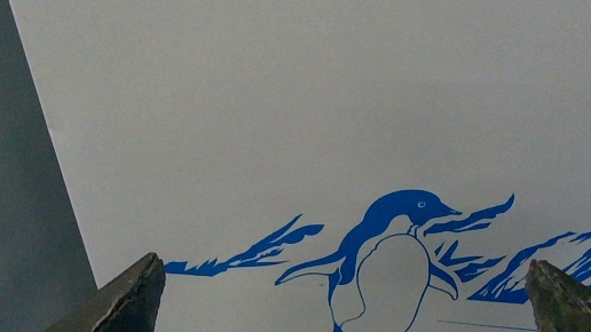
- end effector lateral offset to the blue penguin decal at pixel (364, 313): 2.9 cm to the right
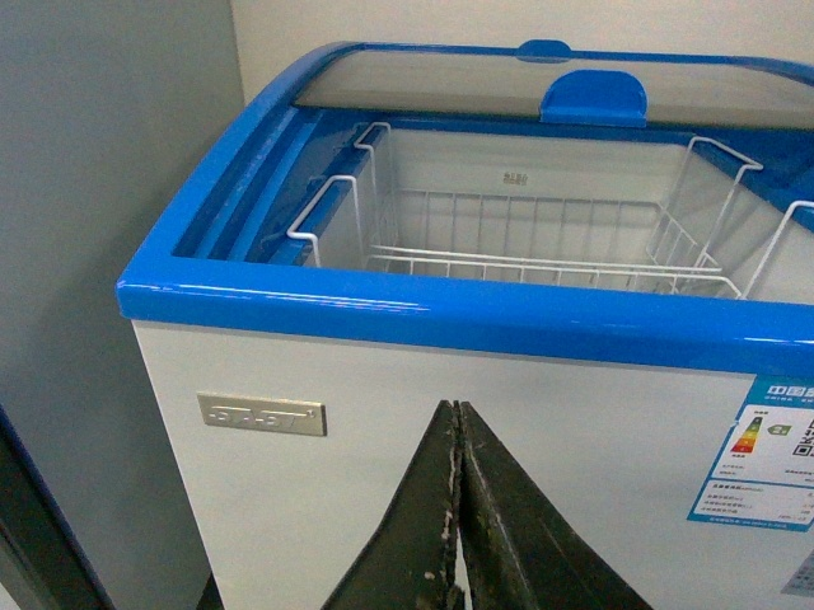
- end effector lateral offset to the label at pixel (758, 486): 18.1 cm to the right
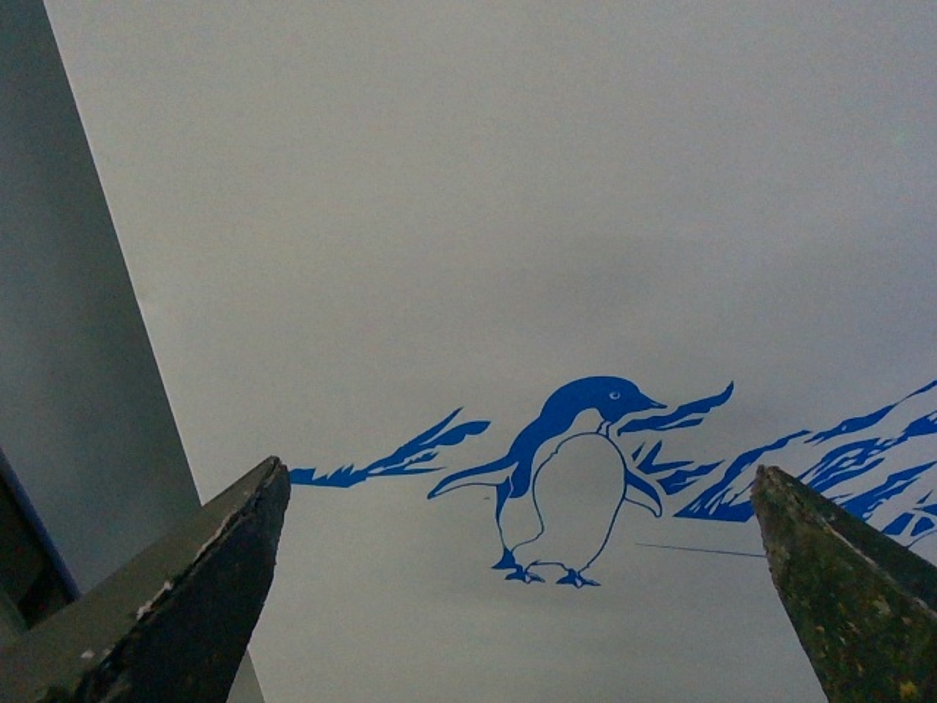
- end effector lateral offset to the blue penguin decal at pixel (612, 396): 5.0 cm to the right
